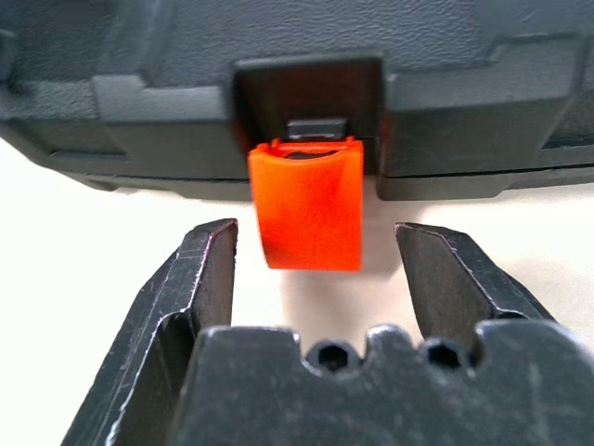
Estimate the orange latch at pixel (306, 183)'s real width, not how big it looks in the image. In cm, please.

2.7 centimetres

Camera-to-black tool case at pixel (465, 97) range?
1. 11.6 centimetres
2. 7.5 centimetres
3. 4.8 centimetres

2.

